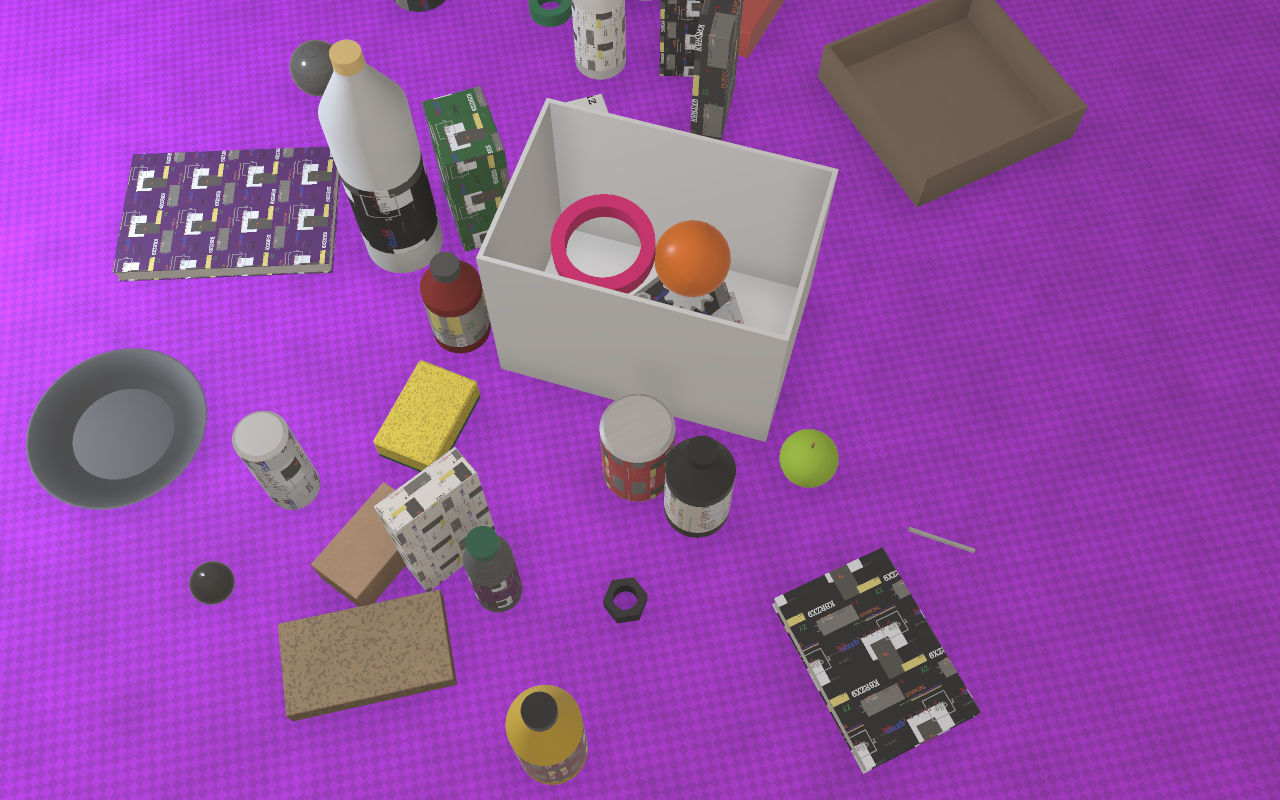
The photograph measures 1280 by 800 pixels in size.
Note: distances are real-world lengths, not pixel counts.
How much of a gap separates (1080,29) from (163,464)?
122.6 cm

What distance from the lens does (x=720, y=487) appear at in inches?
44.38

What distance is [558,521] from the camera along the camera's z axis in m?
1.23

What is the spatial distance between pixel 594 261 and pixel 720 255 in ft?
0.77

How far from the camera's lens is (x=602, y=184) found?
4.224ft

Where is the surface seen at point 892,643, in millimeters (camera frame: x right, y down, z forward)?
(244, 235, 1148)

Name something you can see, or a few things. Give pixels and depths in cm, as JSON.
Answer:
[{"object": "box", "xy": [468, 161], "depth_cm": 123.7}, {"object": "can", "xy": [276, 459], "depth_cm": 112.6}]

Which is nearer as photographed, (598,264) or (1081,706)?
(1081,706)

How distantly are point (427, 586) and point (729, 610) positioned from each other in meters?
0.30

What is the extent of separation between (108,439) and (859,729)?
0.83m

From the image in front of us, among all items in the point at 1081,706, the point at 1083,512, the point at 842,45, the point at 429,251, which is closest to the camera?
the point at 1081,706

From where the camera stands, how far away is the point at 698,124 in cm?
142.1

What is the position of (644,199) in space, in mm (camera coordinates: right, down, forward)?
(5, -217, 1288)

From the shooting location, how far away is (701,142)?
3.852 ft

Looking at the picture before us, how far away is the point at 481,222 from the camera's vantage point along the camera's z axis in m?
1.34

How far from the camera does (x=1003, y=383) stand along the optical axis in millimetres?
1297

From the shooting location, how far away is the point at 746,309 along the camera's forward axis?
1336mm

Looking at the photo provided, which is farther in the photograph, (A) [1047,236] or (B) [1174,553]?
(A) [1047,236]
